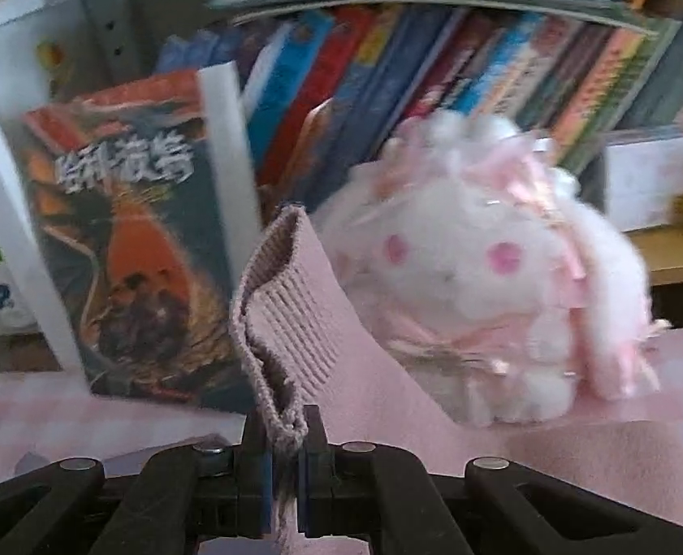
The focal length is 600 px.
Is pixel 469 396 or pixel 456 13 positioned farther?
pixel 456 13

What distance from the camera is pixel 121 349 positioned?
1.407ft

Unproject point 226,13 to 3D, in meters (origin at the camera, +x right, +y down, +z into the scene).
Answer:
(-0.076, -0.182, 0.384)

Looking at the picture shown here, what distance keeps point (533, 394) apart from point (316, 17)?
29.4cm

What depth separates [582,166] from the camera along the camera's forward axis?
1.411 ft

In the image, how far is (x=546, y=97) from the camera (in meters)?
0.422

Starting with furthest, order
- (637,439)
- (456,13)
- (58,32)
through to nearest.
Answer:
(58,32) > (456,13) > (637,439)

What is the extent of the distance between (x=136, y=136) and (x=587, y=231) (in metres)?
0.276

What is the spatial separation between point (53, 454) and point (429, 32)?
41.6cm

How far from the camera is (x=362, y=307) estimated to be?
37.1cm

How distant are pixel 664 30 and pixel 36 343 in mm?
626

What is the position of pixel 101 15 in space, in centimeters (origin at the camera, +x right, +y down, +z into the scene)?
(-25.9, -29.1, 58.8)

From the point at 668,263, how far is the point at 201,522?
1.373 ft

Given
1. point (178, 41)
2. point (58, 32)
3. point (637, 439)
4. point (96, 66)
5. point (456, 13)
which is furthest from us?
point (96, 66)

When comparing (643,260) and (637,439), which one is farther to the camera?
(643,260)

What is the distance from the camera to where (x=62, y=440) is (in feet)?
1.389

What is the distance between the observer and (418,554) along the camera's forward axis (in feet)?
0.212

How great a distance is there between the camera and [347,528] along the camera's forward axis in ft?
0.302

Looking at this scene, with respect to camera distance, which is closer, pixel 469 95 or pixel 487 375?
pixel 487 375

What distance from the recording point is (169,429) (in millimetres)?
417

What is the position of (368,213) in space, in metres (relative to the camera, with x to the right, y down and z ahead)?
(0.015, -0.036, 0.342)

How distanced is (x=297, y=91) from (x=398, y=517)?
0.402 m

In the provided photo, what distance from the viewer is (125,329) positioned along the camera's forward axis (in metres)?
0.420
